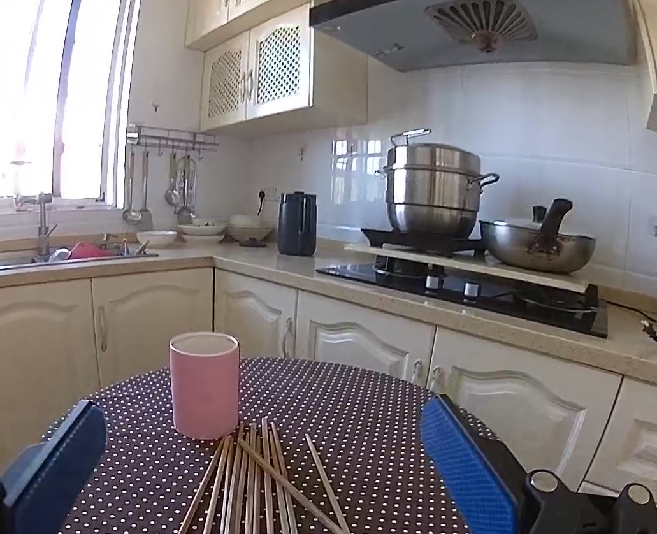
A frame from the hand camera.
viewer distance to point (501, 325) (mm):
687
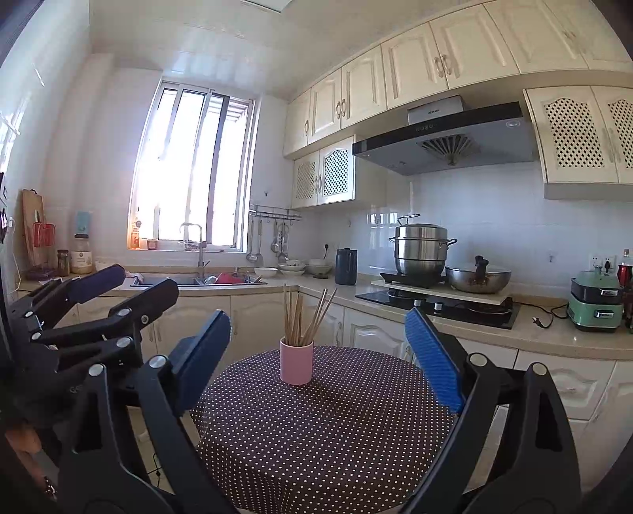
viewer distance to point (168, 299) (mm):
128
